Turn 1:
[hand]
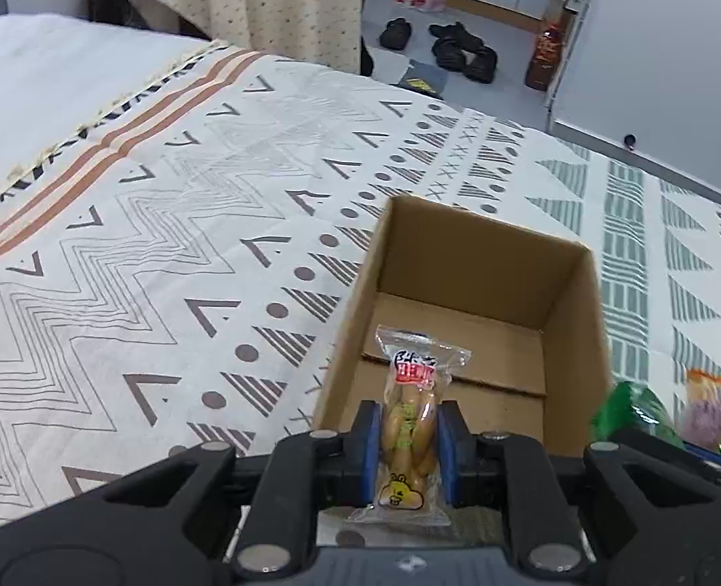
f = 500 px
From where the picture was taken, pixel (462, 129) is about 63 cm away.
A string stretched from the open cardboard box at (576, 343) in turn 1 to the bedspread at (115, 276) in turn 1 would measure 37 cm.
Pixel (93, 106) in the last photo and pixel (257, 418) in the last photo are 53 cm apart.
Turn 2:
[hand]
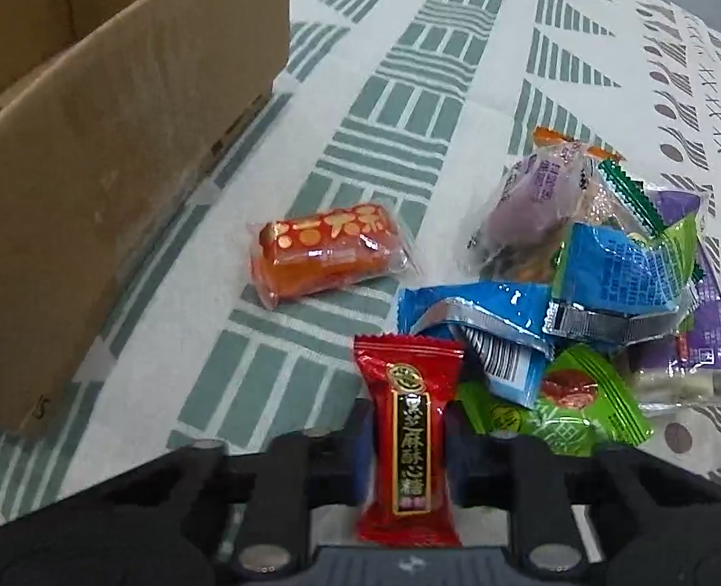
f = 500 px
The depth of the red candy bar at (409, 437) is 13 cm.
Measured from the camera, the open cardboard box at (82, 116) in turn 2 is 11 cm away.
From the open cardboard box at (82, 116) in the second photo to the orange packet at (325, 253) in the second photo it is 9 cm.
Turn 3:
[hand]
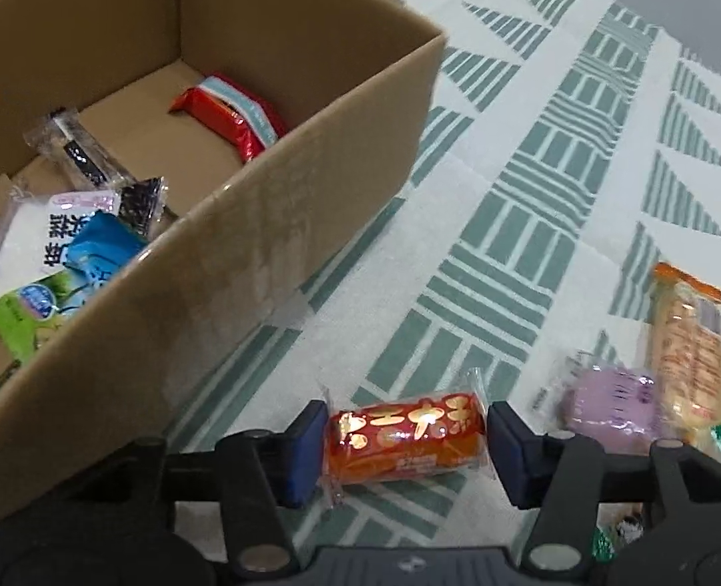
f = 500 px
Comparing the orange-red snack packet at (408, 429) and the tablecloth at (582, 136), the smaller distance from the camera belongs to the orange-red snack packet.
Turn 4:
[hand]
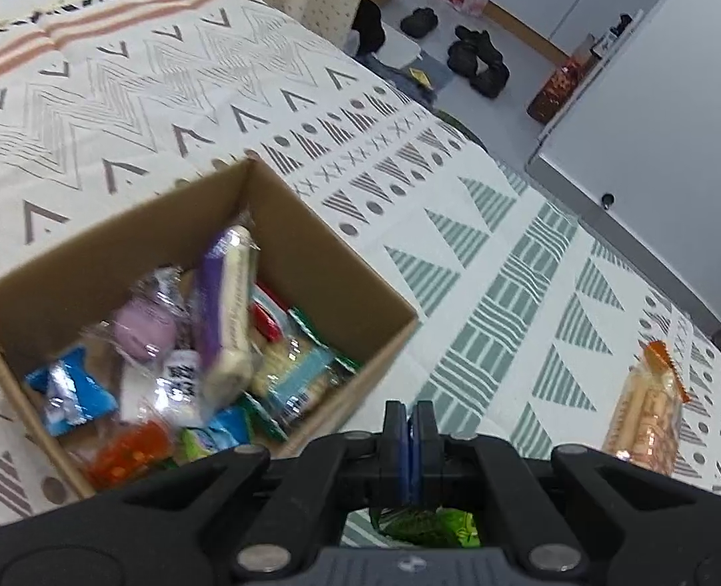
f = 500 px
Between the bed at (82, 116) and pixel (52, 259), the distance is 27 cm.
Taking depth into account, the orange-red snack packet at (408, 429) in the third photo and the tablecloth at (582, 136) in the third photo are 23 cm apart.
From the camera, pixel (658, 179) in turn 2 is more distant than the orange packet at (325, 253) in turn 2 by 8 cm.
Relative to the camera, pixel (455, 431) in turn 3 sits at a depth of 15 cm.
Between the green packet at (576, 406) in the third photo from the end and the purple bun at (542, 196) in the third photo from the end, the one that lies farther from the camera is the purple bun.
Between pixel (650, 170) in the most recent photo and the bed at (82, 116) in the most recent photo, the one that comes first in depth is the bed at (82, 116) in the most recent photo.
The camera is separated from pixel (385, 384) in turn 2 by 13 cm.
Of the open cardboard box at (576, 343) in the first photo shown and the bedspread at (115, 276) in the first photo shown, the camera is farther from the bedspread.
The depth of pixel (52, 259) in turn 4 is 22 cm.
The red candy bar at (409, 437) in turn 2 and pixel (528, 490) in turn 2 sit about 6 cm from each other.
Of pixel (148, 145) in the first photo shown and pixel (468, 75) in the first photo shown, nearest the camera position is pixel (148, 145) in the first photo shown.
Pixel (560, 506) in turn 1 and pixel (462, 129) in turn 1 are 63 cm apart.
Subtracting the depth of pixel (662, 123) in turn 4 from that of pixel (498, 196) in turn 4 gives -66 cm.
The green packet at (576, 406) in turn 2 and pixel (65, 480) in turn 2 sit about 17 cm from each other.
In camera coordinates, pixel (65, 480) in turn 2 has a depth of 14 cm.
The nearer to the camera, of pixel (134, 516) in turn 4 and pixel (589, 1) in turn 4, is pixel (134, 516) in turn 4.
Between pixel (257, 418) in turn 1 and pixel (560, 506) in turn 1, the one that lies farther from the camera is pixel (257, 418) in turn 1.
